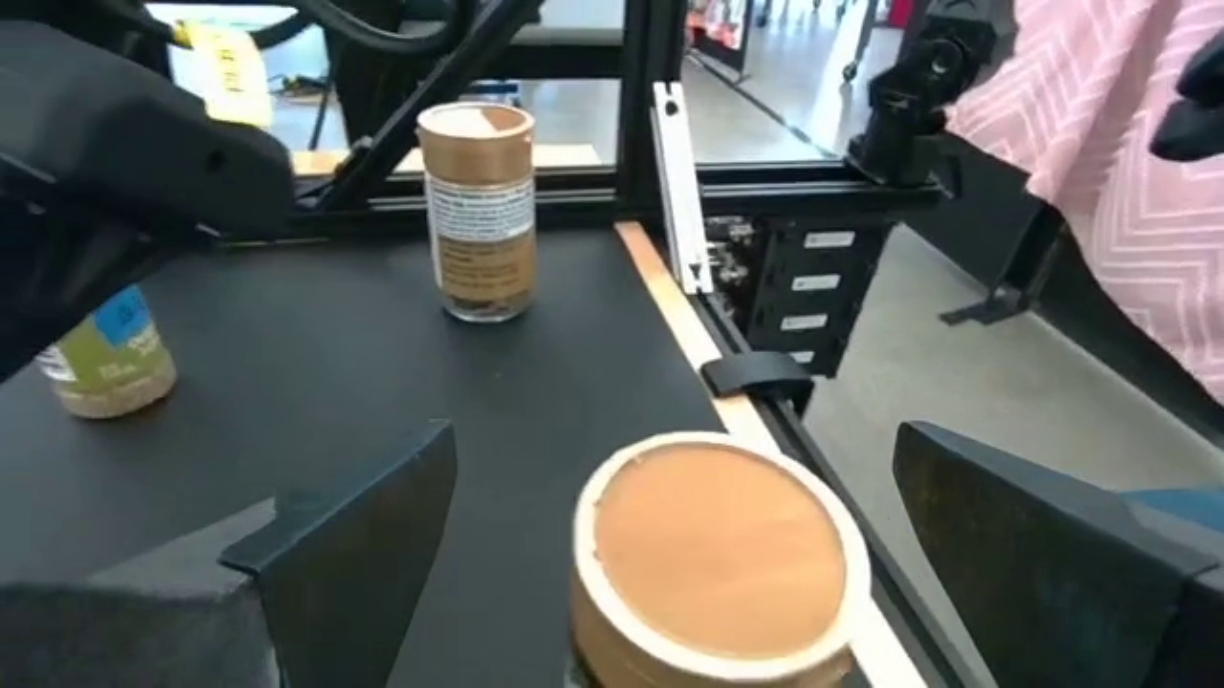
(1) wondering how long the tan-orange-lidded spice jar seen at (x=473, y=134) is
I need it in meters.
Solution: 0.120
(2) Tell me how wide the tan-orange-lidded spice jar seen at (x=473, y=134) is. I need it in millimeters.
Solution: 56
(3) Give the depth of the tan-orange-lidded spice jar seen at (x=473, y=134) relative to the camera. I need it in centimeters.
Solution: 30.4
